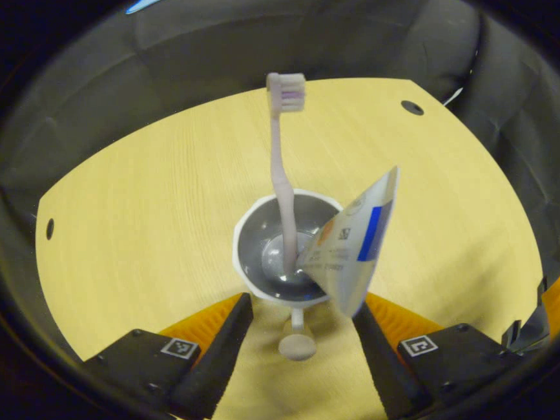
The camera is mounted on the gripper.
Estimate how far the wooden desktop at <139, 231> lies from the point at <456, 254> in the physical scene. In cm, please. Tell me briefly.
Straight-line distance, the point at <456, 254> to the wooden desktop at <139, 231>: 48 centimeters.
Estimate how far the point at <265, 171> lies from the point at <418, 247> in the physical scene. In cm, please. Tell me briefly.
Straight-line distance, the point at <418, 247> to the point at <265, 171>: 25 centimeters.
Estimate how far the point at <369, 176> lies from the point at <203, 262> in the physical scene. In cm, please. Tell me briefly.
Straight-line distance, the point at <203, 262> to the point at <369, 176>: 26 centimeters.
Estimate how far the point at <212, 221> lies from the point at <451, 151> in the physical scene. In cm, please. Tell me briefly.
Straight-line distance, the point at <451, 151> to the point at <212, 221>: 46 centimeters.
